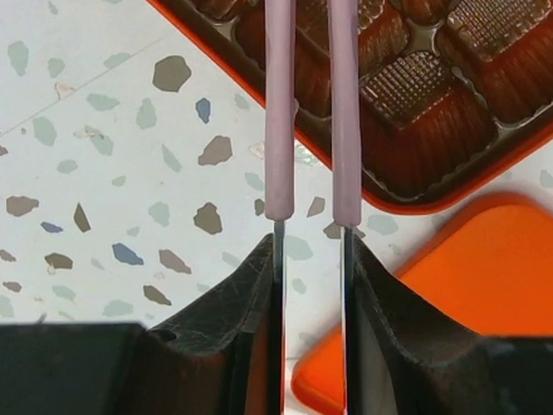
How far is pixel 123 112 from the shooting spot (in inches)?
9.01

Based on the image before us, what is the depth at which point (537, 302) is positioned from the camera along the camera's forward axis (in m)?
0.253

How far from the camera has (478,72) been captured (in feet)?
0.596

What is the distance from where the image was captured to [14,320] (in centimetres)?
32.9

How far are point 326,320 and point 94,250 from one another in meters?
0.135

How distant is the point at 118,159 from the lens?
0.245 metres

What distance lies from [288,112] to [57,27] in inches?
6.32

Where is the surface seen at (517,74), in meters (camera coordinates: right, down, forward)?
(0.085, -0.047, 0.166)

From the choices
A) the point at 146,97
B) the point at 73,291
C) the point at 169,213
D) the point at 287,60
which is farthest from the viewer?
the point at 73,291

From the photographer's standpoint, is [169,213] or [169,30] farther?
[169,213]

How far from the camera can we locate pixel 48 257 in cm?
29.1

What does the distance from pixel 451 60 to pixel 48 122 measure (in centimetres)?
18.5

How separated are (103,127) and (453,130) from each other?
0.515 feet

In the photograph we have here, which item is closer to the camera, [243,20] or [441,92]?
[243,20]

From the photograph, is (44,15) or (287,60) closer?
(287,60)

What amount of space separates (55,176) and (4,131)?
0.031m

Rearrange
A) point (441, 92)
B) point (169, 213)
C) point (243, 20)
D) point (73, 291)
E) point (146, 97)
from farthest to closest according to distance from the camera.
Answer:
point (73, 291), point (169, 213), point (146, 97), point (441, 92), point (243, 20)

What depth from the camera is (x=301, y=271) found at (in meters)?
0.269

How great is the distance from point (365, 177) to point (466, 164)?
35 millimetres

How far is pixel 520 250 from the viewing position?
0.234 meters

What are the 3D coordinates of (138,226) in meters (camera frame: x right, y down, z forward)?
(-0.072, 0.010, 0.268)

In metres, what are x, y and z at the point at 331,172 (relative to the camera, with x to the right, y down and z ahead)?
(0.026, -0.016, 0.230)

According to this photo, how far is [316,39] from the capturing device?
189 mm
